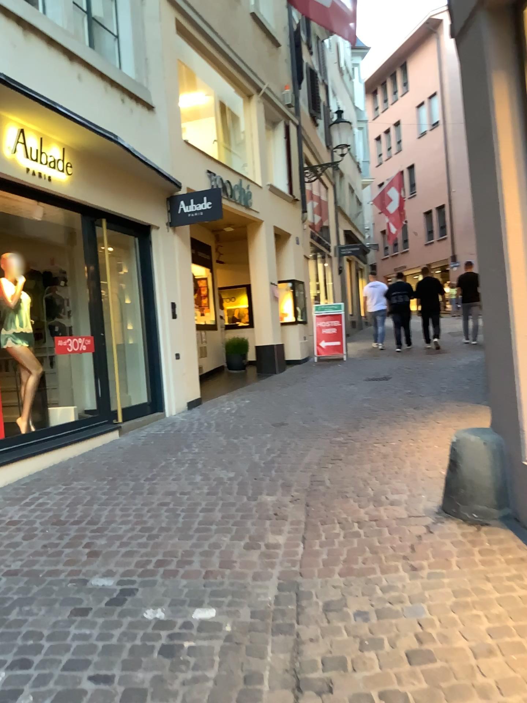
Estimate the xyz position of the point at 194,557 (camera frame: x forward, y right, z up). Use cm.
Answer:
(298, -34, -108)

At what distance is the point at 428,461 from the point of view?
4.17m

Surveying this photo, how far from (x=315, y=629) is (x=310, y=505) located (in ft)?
4.33

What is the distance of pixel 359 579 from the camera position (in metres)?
2.62

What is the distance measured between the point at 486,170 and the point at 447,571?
195 cm

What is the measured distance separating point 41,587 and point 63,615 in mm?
329

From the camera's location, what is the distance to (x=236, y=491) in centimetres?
393

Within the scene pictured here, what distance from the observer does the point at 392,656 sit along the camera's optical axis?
6.74 ft

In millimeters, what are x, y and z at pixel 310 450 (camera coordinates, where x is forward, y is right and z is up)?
(4812, 392, -872)

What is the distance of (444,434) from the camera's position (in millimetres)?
4836

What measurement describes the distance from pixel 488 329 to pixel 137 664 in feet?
7.67

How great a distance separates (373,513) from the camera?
11.0 ft

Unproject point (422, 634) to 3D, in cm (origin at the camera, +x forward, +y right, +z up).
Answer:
(216, 59, -107)

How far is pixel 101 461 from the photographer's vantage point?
4855mm

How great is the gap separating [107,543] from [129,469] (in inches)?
54.4

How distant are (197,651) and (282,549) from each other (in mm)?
914

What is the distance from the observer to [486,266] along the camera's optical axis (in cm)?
308

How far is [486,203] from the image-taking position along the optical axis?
3.00 m
